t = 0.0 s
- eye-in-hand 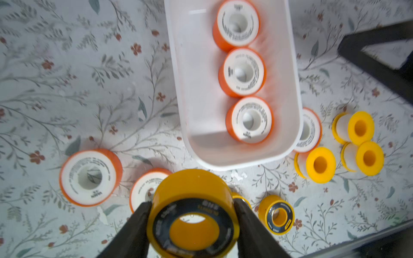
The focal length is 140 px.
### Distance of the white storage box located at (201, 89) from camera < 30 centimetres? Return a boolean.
True

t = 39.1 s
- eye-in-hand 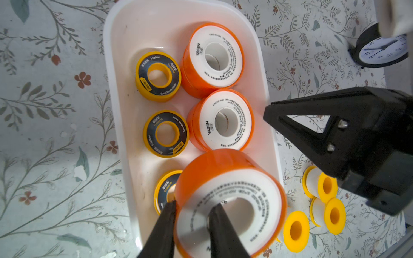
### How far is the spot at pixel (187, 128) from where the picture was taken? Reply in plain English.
Approximately 18.2 centimetres.

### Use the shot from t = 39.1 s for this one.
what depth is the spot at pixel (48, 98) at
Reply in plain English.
It's about 15.3 centimetres away.

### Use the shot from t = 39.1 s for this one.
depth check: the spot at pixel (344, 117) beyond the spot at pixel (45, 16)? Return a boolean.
False

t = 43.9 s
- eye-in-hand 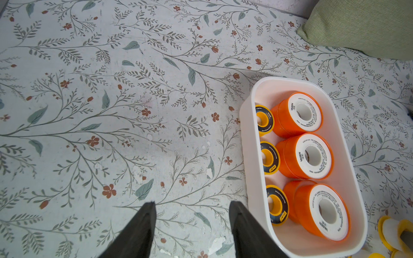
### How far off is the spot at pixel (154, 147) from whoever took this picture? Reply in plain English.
23.7 centimetres.

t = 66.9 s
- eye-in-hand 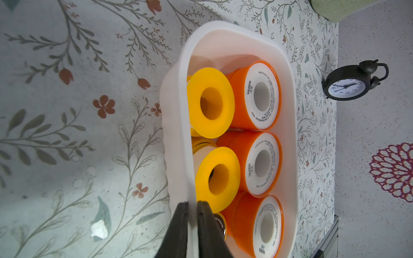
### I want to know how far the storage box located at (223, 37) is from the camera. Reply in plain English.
Roughly 12.4 centimetres from the viewpoint.

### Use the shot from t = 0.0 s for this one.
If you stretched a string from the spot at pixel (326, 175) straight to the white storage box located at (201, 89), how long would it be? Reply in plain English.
24.9 centimetres or so.

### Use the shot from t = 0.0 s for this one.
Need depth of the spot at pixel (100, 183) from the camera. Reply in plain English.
It's about 19.6 centimetres away.

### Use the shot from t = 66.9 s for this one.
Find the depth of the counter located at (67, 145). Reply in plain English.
10.6 centimetres, roughly.

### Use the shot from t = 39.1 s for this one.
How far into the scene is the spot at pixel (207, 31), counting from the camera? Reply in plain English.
I'd estimate 16.5 centimetres.

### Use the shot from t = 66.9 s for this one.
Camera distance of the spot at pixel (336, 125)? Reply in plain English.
The spot at pixel (336, 125) sits about 56.1 centimetres away.

